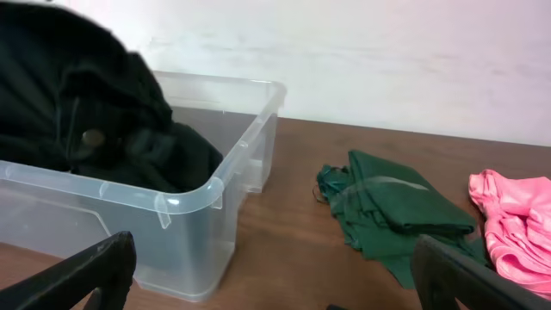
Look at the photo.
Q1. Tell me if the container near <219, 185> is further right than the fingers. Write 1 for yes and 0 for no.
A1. 0

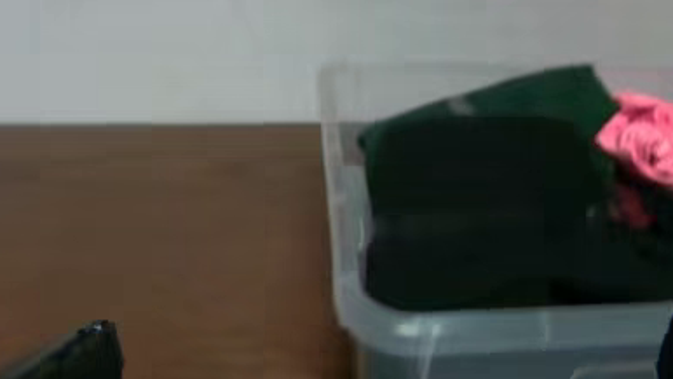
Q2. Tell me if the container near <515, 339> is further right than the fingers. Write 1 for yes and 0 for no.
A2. 1

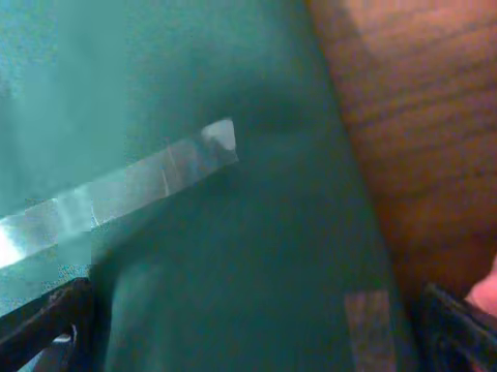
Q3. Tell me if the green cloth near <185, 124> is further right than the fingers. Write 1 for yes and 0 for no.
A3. 0

